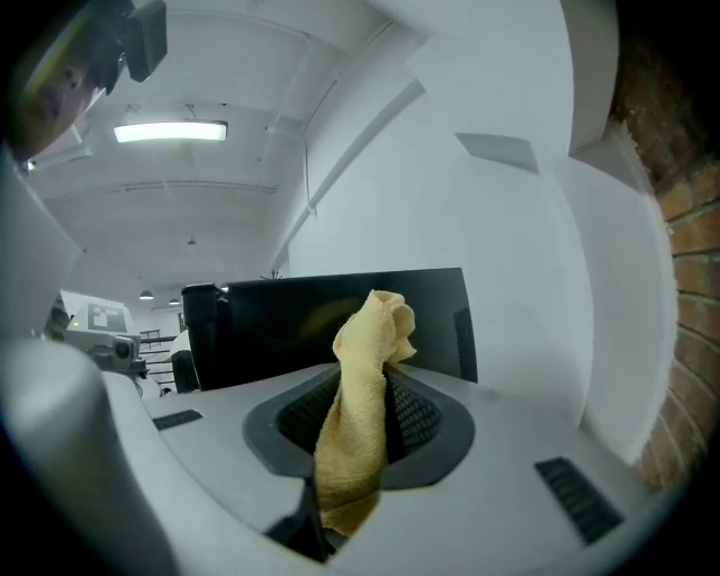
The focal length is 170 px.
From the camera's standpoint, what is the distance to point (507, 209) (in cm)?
40.3

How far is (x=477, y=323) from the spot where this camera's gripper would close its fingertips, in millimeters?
558

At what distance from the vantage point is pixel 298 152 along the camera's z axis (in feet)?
6.04

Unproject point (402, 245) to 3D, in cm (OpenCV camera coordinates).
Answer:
(19.0, -18.0, 76.4)

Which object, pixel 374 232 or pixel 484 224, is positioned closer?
pixel 484 224

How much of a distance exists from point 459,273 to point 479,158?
19.32 inches

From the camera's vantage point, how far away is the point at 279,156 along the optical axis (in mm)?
2143

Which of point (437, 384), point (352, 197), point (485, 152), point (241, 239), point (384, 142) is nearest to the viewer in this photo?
point (437, 384)

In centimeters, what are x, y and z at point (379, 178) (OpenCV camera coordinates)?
(10.1, -58.1, 83.8)

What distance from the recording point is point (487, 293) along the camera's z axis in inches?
18.36

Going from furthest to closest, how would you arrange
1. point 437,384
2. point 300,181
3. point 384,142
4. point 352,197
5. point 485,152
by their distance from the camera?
point 300,181, point 352,197, point 384,142, point 485,152, point 437,384

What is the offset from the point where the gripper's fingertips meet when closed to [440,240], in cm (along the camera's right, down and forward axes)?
(31.2, -22.4, 50.2)

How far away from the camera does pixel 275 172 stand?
8.081 ft

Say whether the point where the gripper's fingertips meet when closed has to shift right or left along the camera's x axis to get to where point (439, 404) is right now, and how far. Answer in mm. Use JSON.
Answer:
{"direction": "right", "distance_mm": 40}

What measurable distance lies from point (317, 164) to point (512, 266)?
1.65m

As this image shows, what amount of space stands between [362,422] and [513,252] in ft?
1.88

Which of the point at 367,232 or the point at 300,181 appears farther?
the point at 300,181

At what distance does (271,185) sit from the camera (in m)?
2.74

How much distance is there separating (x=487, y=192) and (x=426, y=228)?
0.27 m

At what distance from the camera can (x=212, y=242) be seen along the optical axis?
3.27 metres

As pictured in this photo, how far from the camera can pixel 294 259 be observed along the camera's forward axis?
88.13 inches

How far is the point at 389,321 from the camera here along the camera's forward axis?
0.343 feet

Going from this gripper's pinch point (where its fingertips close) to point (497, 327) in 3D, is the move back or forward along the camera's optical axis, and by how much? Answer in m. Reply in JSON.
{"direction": "forward", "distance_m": 0.329}

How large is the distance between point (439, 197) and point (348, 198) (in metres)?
0.69

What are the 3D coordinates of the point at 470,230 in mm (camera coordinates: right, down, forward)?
(375, -187, 509)

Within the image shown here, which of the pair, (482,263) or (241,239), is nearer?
(482,263)

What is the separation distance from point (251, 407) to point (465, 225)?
26.56 inches
